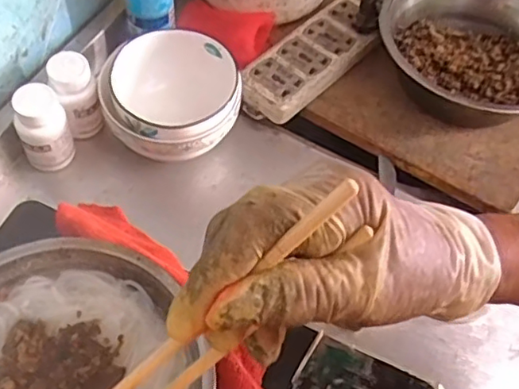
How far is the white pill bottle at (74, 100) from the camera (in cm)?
52.7
